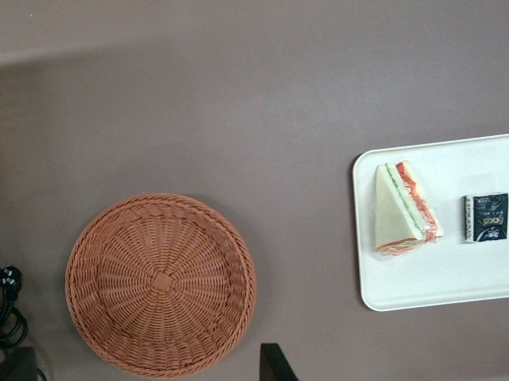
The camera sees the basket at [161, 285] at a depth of 62.7 cm.
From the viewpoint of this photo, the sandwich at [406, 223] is 54.4 cm away.
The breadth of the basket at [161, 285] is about 28.7 cm.
